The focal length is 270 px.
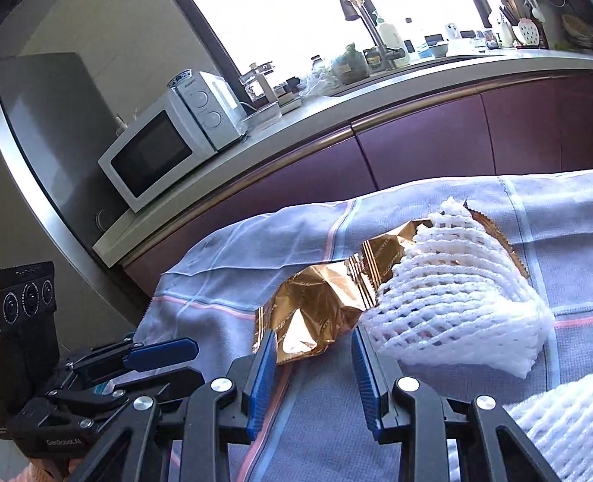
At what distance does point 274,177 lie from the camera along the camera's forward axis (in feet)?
1.690

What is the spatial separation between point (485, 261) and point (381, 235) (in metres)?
0.081

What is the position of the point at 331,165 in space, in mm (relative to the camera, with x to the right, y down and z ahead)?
(66, -149, 507)

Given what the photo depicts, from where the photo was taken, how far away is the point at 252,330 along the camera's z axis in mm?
203

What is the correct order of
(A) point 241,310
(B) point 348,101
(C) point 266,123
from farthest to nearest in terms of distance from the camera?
(C) point 266,123, (B) point 348,101, (A) point 241,310

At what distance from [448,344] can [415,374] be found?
0.98 inches

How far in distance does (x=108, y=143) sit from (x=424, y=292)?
1.129m

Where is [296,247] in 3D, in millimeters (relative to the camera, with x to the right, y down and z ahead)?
(0, 6, 250)

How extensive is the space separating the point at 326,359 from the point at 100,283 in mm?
714

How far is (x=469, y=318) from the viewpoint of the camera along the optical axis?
3.95 inches

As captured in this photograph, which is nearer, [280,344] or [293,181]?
[280,344]

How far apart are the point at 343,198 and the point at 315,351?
16.99 inches

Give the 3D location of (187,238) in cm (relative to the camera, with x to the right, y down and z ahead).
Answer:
(-25.2, -0.9, 58.2)

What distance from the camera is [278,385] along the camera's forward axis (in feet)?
0.496

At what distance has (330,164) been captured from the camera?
50.6 cm

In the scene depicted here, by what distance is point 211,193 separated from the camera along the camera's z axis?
0.536 metres

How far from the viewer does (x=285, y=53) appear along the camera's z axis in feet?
2.965

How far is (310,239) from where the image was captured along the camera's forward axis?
0.799 ft

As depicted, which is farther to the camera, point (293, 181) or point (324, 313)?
point (293, 181)

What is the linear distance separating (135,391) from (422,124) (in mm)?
581

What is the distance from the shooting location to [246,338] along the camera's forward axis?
0.198 metres

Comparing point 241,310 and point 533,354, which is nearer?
point 533,354

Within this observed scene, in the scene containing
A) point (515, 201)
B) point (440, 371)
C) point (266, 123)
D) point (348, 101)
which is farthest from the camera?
point (266, 123)
